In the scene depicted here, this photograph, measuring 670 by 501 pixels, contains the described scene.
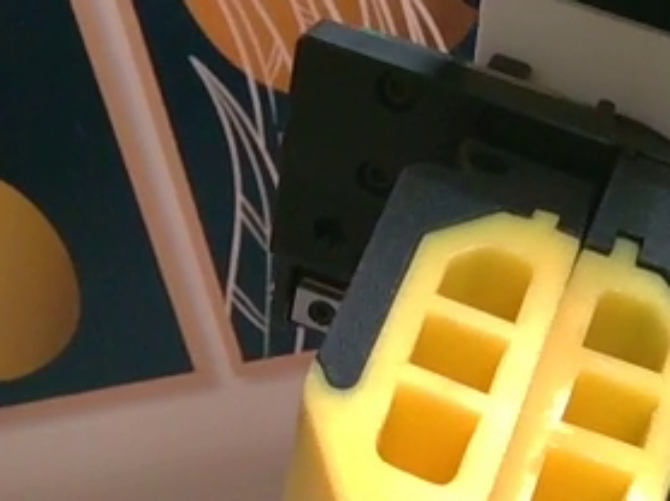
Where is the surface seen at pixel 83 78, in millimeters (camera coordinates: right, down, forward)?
(-182, -123, 739)

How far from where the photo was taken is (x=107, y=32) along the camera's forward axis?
2.384ft

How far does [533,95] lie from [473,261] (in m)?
0.035

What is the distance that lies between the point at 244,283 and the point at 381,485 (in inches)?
26.78

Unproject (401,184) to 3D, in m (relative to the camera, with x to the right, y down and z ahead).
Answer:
(0.009, -0.009, 0.131)

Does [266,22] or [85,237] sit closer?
[266,22]

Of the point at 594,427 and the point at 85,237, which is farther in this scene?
the point at 85,237

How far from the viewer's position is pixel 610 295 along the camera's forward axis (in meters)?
0.121

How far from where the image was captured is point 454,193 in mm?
131

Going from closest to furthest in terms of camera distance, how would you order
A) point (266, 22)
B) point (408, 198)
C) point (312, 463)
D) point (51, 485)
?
point (312, 463) < point (408, 198) < point (266, 22) < point (51, 485)

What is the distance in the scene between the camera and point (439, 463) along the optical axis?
113mm

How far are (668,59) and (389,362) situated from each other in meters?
0.069

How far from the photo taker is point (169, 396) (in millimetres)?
815

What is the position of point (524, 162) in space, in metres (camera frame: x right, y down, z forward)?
(0.028, -0.013, 0.139)

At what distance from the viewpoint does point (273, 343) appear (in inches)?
31.26

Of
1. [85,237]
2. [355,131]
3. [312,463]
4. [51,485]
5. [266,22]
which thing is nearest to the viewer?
[312,463]

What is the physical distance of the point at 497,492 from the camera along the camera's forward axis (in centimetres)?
10.5

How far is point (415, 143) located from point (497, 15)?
0.023 meters

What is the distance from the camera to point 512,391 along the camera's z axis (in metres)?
0.111

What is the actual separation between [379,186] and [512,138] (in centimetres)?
2.5

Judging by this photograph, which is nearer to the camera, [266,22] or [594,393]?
[594,393]

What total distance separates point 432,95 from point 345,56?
14 mm

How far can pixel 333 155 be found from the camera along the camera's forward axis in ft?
0.515
